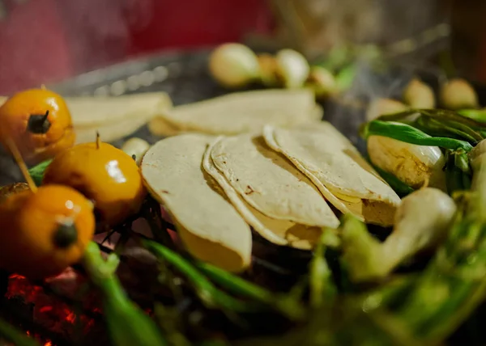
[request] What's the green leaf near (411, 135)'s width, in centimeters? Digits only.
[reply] 1.0
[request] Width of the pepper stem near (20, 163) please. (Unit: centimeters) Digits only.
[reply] 0.4
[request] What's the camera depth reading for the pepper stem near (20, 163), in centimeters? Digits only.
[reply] 37.1
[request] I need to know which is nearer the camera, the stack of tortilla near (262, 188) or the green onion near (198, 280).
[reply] green onion
